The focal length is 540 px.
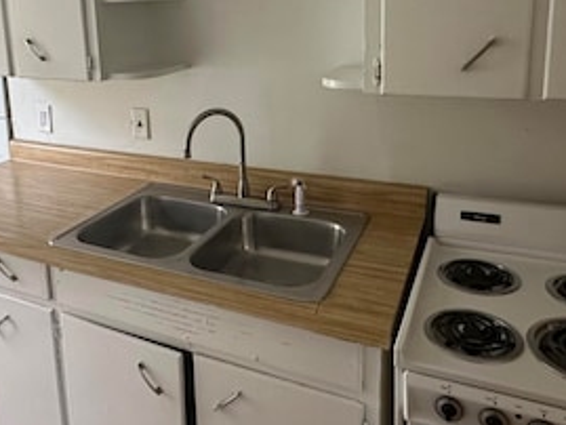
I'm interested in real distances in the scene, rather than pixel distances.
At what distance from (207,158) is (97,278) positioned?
0.63 metres

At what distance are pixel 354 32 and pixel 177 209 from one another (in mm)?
835

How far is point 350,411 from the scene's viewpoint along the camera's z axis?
1.32m

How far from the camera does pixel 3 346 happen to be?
5.71 ft

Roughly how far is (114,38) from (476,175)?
3.86ft

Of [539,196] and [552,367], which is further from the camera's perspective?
[539,196]

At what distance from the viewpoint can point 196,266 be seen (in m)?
1.50

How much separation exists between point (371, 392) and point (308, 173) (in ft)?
2.41

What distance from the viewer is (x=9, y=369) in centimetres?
177

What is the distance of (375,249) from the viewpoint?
151 centimetres

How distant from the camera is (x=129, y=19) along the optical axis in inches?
65.6

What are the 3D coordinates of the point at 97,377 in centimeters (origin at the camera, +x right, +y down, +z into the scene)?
(-53, 44, 159)

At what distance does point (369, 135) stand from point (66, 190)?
1.08 m

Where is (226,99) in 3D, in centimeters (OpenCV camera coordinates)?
(-20, -40, 183)

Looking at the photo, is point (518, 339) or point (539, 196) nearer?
point (518, 339)

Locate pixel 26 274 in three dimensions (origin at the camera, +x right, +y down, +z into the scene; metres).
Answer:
(-0.77, 0.17, 1.59)

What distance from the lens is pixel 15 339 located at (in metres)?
1.70

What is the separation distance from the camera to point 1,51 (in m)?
1.66

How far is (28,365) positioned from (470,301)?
1.30m

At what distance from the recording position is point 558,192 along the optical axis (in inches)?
62.3

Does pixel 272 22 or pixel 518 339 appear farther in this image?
pixel 272 22
